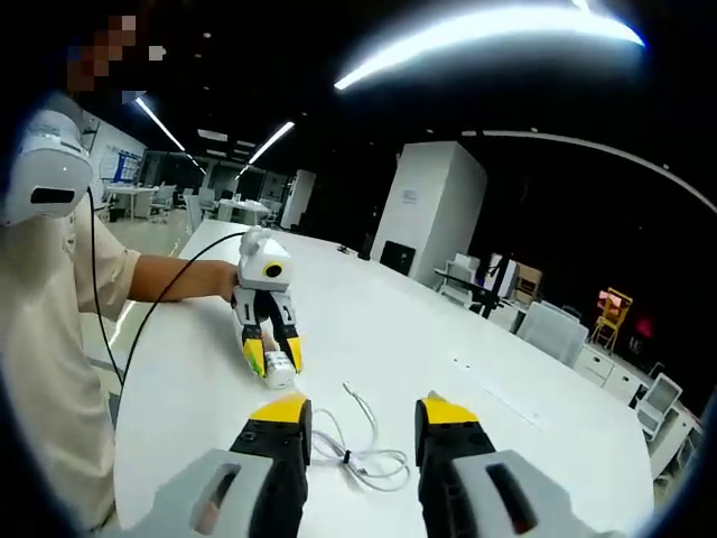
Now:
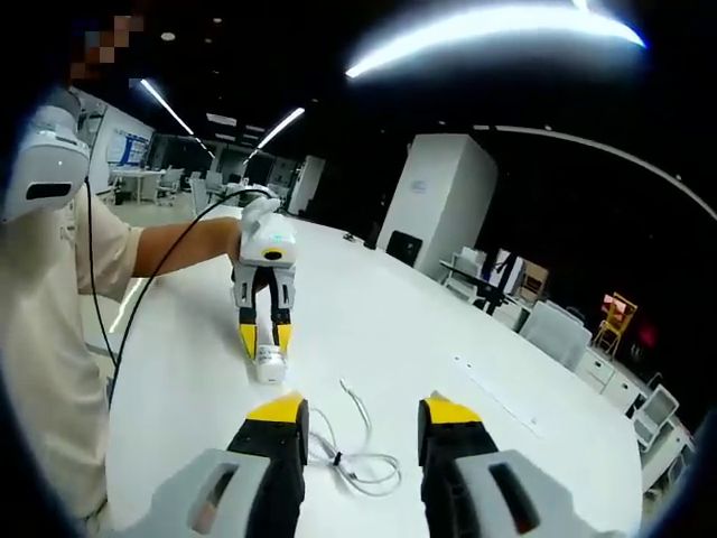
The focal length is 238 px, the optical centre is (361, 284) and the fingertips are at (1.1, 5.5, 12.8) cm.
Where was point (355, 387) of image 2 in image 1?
[359, 390]
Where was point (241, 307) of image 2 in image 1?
[245, 324]
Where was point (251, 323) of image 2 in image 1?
[256, 338]
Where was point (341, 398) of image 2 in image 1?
[346, 400]
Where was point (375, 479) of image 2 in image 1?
[384, 474]
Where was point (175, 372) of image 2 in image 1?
[181, 386]
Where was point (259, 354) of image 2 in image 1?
[267, 362]
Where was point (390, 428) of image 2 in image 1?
[395, 425]
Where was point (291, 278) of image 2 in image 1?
[289, 300]
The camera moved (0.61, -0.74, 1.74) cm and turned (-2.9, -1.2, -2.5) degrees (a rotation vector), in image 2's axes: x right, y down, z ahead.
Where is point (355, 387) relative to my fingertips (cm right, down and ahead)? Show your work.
Same point in image 1: (359, 390)
Lens distortion: small
Without the rotation = (359, 390) rotated by (2.9, 1.2, 2.5) degrees = (360, 376)
Shift in y = 376 - 387 = -11 px
Pixels from centre = 376 - 284 = 92 px
Depth = (focal length · move down - pixels from centre · move ahead) / shift = (238 · (-0.74) - 92 · 1.74) / (-11) = (-176.12 - 160.08) / (-11) = -336.2 / (-11) = 30.6 cm
Right of the camera ≈ -0.8 cm
Down from the camera ≈ 14.2 cm
From the fingertips = (right, down, depth) - fingertips = (-0.8, 14.2, 30.6) - (1.1, 5.5, 12.8) = (-1.9, 8.7, 17.8) cm
Between the fingers? no
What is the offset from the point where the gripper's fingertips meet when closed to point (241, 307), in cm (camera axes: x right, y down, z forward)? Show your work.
Same point in image 1: (245, 324)
Lens distortion: too large to triangulate
Estimated depth ≈ 28.2 cm
Right of the camera ≈ -15.8 cm
Down from the camera ≈ 3.1 cm
From the fingertips = (right, down, depth) - fingertips = (-15.8, 3.1, 28.2) - (1.1, 5.5, 12.8) = (-16.9, -2.4, 15.4) cm
Between the fingers? no
